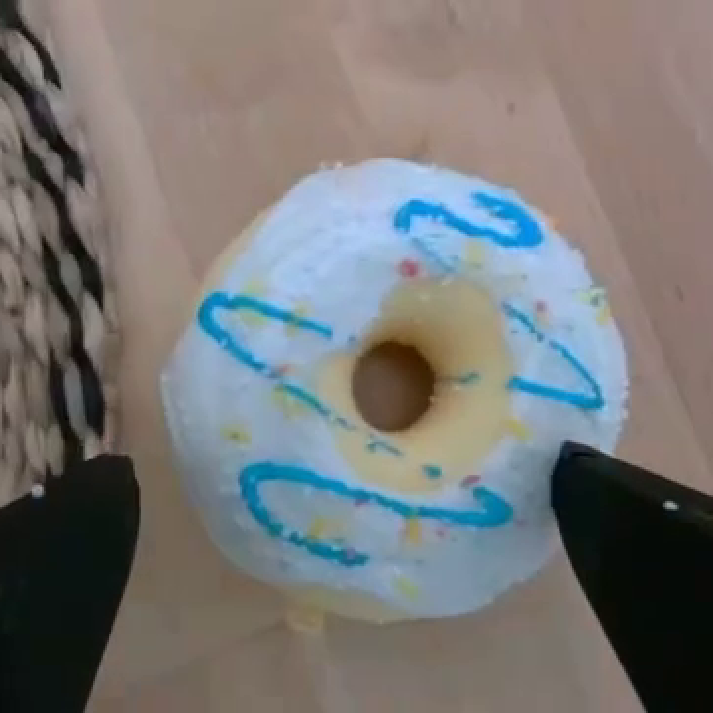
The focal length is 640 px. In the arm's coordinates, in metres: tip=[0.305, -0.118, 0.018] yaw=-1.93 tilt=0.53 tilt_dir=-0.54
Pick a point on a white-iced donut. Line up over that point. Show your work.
White-iced donut: at (387, 521)
Spot straight below the gripper: (348, 469)
Offset right in the image: about 0.004 m
Offset up in the image: about -0.008 m
Image right, in the arm's axes = (cos(yaw), sin(yaw)) = (cos(-1.93), sin(-1.93)) = (-0.352, -0.936)
Image up, in the arm's axes = (-sin(yaw), cos(yaw)) = (0.936, -0.352)
Move = offset right * image right + offset up * image up = 0.004 * (-0.352, -0.936) + (-0.008) * (0.936, -0.352) = (-0.009, -0.001) m
Target = tip + move = (0.305, -0.118) + (-0.009, -0.001) = (0.296, -0.119) m
Distance to move = sqrt((-0.009)^2 + (-0.001)^2) = 0.009 m
Already lined up (within 0.02 m)? 0.009 < 0.02, so yes
